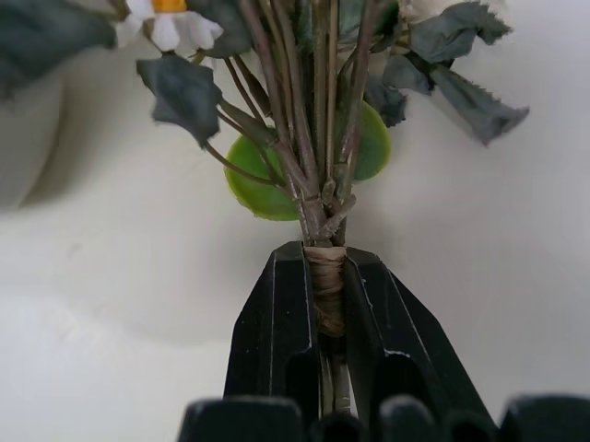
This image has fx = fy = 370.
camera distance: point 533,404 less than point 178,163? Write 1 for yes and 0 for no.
1

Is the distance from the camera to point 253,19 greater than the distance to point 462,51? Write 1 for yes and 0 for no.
0

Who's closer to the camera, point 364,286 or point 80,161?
Point 364,286

